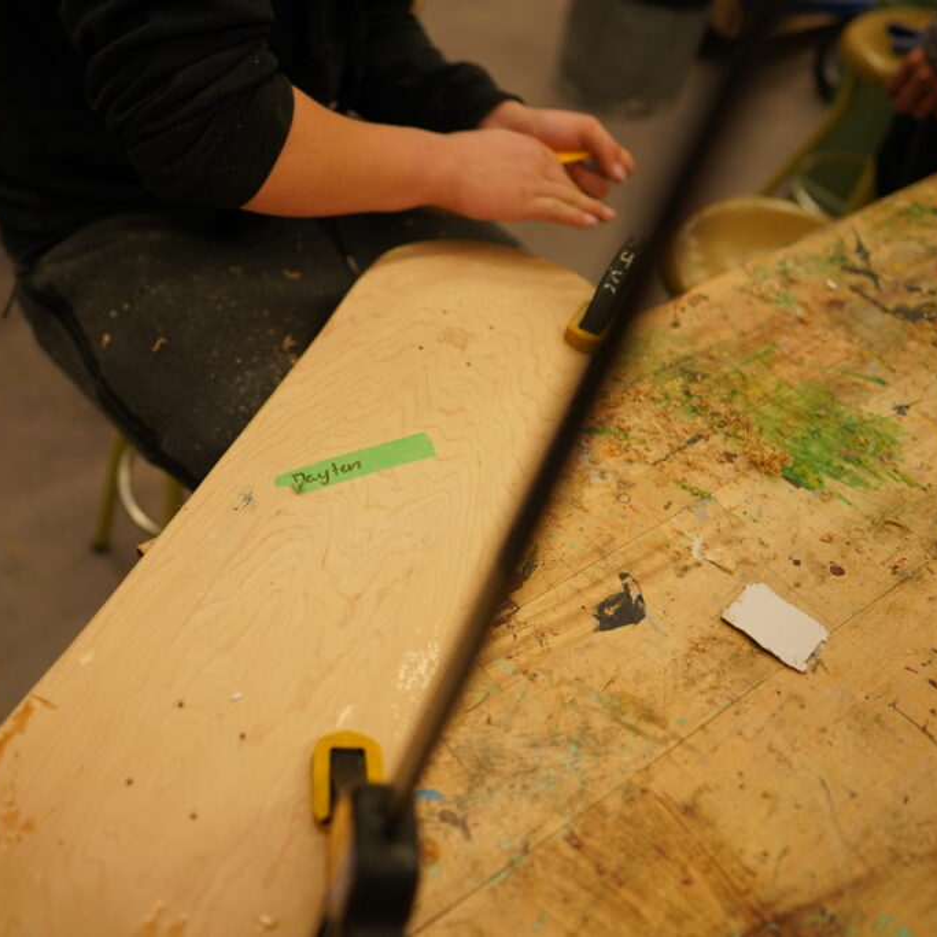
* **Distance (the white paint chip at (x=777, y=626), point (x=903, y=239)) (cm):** 49.3
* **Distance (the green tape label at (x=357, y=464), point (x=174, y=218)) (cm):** 37.5
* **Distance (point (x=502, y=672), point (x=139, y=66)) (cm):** 50.8
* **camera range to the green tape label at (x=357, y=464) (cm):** 67.5
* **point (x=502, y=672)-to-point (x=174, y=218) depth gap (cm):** 31.3
